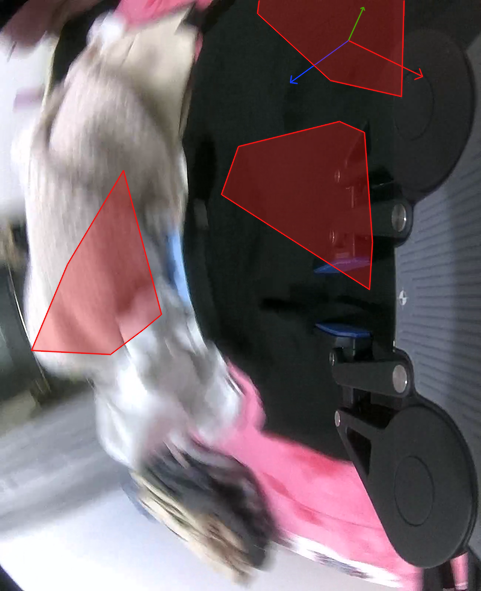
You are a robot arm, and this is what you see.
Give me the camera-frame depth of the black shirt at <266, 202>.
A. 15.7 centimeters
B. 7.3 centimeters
A.
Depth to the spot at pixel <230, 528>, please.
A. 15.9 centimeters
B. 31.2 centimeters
B.
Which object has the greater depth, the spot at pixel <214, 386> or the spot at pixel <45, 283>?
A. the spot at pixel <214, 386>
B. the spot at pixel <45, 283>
A.
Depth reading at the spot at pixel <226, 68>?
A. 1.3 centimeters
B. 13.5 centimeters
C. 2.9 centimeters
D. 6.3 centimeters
B.
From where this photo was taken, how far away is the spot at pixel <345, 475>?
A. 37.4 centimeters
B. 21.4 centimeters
B.
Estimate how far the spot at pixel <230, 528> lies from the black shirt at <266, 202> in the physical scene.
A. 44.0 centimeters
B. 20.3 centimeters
A.
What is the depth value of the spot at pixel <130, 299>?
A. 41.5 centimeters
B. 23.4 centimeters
B.
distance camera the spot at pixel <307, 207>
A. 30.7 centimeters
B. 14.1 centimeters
B.
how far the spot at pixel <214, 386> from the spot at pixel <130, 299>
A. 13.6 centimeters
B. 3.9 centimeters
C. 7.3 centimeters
A.
